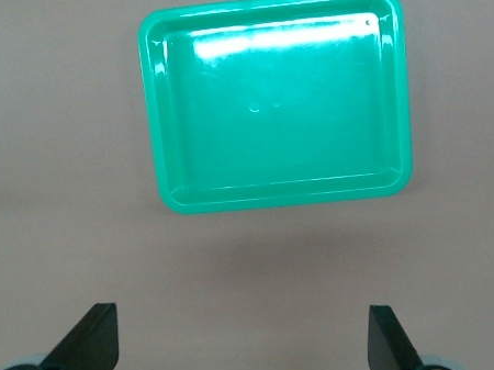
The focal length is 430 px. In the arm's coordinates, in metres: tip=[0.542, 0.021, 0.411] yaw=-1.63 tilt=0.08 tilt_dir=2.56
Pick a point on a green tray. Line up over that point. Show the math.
Green tray: at (279, 99)
Where the gripper would land: (276, 150)
Error right in the image ≈ 0.005 m
Error up in the image ≈ 0.068 m
Image right, in the arm's axes = (cos(yaw), sin(yaw)) = (cos(-1.63), sin(-1.63)) = (-0.059, -0.998)
Image up, in the arm's axes = (-sin(yaw), cos(yaw)) = (0.998, -0.059)
Move = error right · image right + error up · image up = 0.005 · (-0.059, -0.998) + 0.068 · (0.998, -0.059) = (0.068, -0.009) m
Target = tip + move = (0.542, 0.021) + (0.068, -0.009) = (0.610, 0.012) m
Distance to move = √(0.068² + (-0.009)²) = 0.069 m
Already lined up (within 0.02 m)? 0.069 ≥ 0.02, so no
